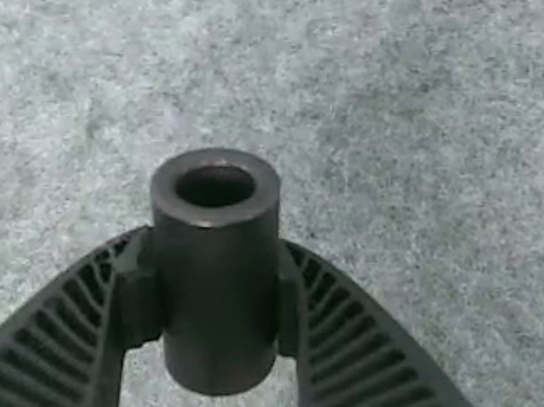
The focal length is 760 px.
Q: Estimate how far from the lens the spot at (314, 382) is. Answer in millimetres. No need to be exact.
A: About 102 millimeters from the camera.
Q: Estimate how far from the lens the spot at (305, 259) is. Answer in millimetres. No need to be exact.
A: About 128 millimeters from the camera.
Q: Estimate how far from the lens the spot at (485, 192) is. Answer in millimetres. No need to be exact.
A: About 224 millimeters from the camera.
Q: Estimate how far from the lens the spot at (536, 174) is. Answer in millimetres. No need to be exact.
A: About 222 millimeters from the camera.
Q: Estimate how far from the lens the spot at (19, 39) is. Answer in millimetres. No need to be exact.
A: About 266 millimeters from the camera.
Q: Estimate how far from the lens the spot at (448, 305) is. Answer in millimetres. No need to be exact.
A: About 218 millimeters from the camera.
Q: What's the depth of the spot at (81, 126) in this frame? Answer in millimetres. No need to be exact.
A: About 253 millimeters.
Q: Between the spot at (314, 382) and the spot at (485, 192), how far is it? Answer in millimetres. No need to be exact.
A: I'd say 137 millimeters.
